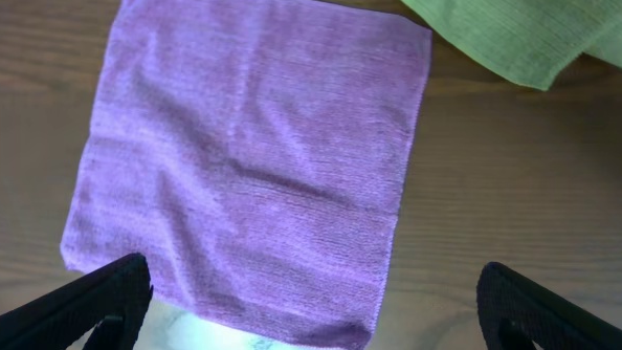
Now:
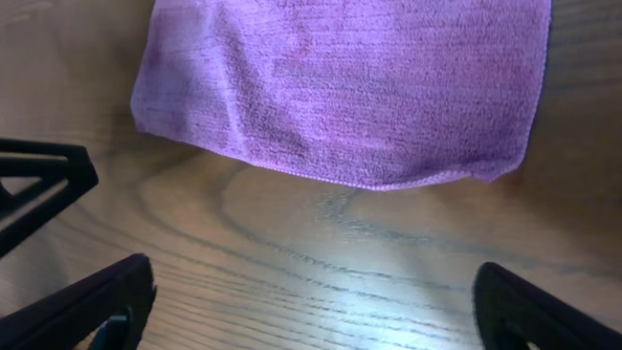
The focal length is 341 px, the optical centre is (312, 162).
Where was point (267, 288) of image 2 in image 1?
out of view
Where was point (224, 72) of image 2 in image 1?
[172, 244]
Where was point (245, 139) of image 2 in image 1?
[196, 303]
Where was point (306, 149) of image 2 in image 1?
[243, 309]
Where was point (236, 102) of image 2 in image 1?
[186, 272]
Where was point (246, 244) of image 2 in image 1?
out of view
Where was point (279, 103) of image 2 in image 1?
[220, 271]
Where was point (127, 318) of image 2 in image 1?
on the gripper
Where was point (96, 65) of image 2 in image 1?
out of view
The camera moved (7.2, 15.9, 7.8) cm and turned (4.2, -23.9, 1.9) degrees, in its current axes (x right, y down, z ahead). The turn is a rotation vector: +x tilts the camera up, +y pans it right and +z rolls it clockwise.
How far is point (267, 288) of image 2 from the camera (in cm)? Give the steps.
Same point in image 1: out of view, so can't triangulate
Depth ≈ 21.5 cm
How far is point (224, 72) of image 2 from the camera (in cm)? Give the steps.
Same point in image 1: (172, 244)
Lens distortion: small
Without the rotation = (172, 244) rotated by (-4.2, 23.9, -1.9) degrees = (323, 266)
Shift in y = 266 - 72 = 194 px
Pixels from centre = 266 - 162 = 104 px
Depth = (focal length * move down - pixels from centre * move ahead) / shift = (341 * 15.9 - 104 * 7.8) / 194 = (5421.9 - 811.2) / 194 = 4610.7 / 194 = 23.8 cm
